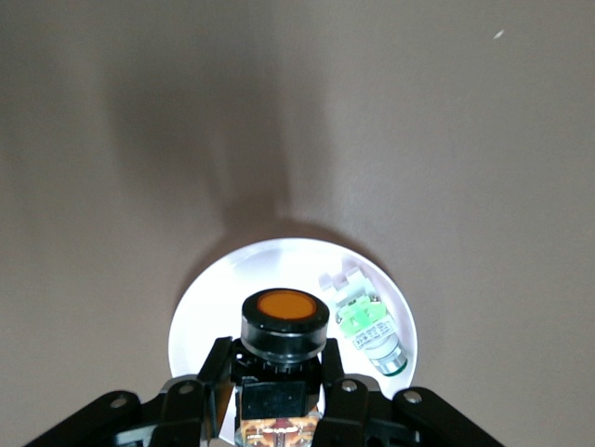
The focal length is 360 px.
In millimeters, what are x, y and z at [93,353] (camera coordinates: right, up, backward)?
(-163, -102, -283)

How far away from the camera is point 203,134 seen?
24.5 centimetres

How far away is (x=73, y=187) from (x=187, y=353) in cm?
14.6

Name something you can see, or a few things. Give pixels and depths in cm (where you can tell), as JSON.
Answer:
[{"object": "orange switch", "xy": [284, 346], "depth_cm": 12.9}, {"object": "green-and-clear switch", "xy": [370, 328]}, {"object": "plate", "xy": [209, 307], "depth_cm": 26.9}]

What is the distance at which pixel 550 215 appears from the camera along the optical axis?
0.263 m

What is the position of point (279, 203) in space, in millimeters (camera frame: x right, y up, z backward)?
(-14, 15, -257)

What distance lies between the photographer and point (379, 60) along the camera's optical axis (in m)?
0.235

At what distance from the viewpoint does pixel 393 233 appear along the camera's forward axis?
0.867 ft

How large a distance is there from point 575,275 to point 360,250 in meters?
0.169

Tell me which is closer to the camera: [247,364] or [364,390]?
[364,390]

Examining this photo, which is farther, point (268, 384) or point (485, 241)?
point (485, 241)

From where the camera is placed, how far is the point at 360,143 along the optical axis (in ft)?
0.814

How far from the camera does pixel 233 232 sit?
26.1 centimetres

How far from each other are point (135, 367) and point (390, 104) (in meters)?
0.278

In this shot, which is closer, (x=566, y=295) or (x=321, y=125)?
(x=321, y=125)

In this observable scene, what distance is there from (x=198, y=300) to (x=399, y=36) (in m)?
0.227

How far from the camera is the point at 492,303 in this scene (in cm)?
27.9

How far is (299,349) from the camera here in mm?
131
